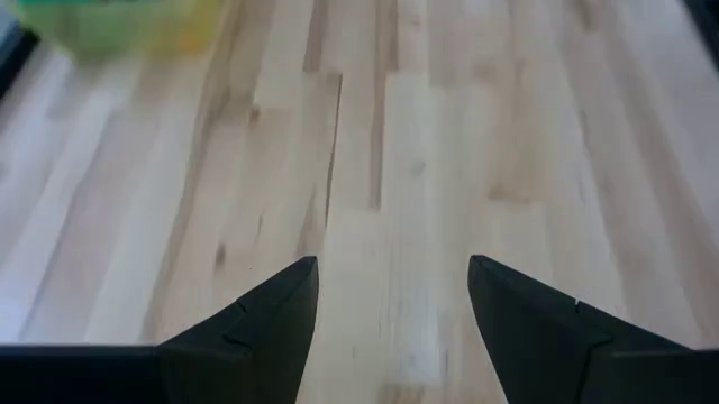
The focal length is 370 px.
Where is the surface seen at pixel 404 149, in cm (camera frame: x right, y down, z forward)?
(3.8, -5.0, 32.6)

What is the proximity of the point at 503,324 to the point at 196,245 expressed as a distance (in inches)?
10.64

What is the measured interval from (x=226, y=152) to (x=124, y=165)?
0.316 feet

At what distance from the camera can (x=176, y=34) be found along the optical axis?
0.373m

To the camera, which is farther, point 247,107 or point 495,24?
point 495,24

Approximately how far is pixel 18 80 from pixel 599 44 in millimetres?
618

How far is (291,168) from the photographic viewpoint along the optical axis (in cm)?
32.4

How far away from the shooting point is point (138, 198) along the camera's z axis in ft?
1.047

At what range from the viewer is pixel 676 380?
0.045 meters

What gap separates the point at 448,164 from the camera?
0.317 meters

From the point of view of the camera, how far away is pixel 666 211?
286mm

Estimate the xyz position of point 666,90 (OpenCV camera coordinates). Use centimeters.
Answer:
(28.6, -10.8, 33.9)

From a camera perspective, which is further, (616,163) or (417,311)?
(616,163)

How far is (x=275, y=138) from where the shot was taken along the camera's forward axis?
13.37 inches

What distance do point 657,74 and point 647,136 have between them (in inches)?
3.13

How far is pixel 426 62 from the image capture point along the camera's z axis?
372mm

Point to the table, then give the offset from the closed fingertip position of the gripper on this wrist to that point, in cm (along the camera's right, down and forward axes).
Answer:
(393, 281), offset (1.3, 3.8, 16.5)
